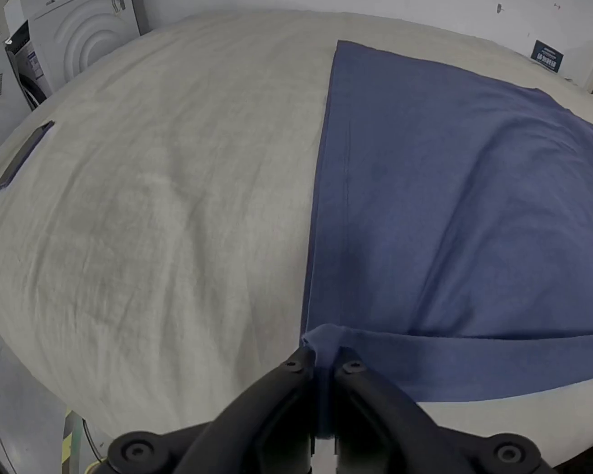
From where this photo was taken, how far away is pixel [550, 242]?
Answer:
approximately 14.5 centimetres
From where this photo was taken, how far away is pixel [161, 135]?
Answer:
approximately 23.1 centimetres
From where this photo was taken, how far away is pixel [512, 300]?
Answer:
approximately 12.9 centimetres
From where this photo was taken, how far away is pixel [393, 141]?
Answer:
approximately 20.7 centimetres
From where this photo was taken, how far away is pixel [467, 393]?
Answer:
approximately 10.7 centimetres
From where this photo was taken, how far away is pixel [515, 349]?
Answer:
approximately 11.0 centimetres
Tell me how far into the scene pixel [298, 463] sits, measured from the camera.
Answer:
approximately 7.1 centimetres
